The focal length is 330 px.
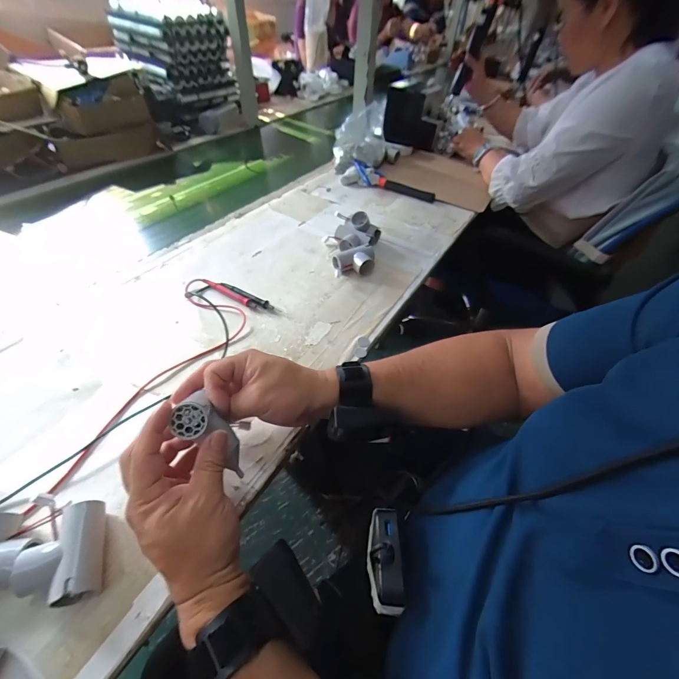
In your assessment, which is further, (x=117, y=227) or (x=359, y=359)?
(x=117, y=227)

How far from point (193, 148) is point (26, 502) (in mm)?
1111

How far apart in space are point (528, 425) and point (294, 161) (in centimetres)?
106.7

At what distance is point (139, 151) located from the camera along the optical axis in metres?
0.98

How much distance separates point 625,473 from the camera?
0.631 feet

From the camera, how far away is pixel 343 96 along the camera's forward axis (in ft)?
5.61

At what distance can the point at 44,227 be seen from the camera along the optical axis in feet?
2.26

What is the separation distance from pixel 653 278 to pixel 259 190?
1.84 m

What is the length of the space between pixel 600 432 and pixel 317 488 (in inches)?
36.21

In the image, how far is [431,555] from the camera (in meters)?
0.28

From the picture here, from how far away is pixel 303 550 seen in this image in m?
0.95

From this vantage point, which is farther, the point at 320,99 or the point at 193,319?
the point at 320,99

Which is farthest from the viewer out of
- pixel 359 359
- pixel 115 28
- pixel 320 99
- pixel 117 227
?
pixel 320 99

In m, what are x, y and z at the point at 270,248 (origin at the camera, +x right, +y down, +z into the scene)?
(-0.136, -0.179, 0.650)

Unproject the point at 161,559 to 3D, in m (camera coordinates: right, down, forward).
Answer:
(-0.133, 0.165, 0.248)

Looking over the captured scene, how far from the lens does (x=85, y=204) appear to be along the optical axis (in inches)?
29.92

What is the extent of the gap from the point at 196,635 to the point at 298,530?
0.83 m

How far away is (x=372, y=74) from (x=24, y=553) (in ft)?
3.88

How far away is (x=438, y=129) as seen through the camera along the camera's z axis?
3.408ft

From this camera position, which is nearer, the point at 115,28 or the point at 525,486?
the point at 525,486

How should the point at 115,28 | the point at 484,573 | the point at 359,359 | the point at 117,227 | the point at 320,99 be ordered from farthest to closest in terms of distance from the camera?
the point at 320,99 > the point at 115,28 > the point at 117,227 > the point at 359,359 > the point at 484,573

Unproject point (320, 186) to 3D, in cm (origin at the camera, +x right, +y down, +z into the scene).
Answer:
(-4.9, -38.8, 84.0)

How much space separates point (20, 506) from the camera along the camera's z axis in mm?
328
